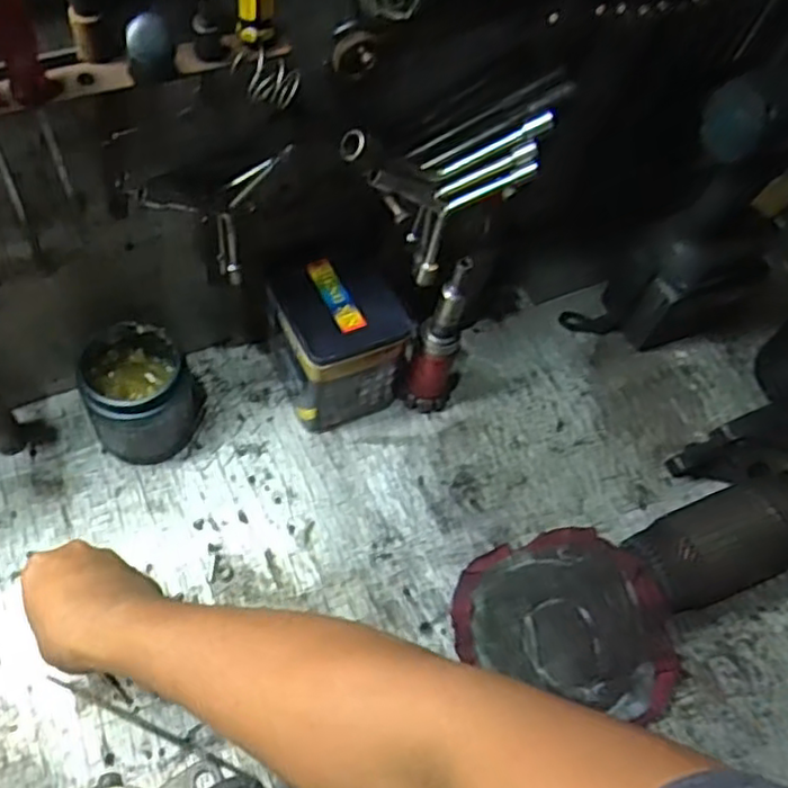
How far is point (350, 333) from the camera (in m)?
0.63
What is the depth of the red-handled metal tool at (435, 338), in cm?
64.2
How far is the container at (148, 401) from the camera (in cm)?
64.5
